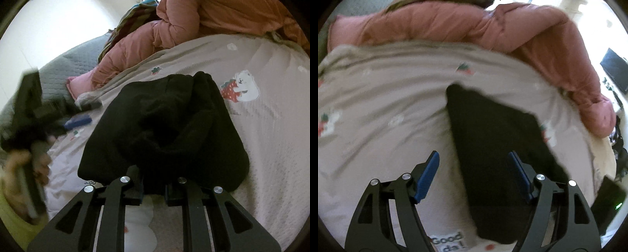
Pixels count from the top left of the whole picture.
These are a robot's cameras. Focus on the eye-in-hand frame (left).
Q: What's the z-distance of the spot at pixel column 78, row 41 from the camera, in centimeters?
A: 102.9 cm
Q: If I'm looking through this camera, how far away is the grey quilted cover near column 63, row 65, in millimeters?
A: 739 mm
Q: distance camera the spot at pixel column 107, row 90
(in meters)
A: 0.574 m
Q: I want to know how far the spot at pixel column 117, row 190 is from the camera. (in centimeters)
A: 6.6 cm
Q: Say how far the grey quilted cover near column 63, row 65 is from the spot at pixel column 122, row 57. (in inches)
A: 29.5 in
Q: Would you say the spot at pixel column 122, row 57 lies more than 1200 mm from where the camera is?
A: no
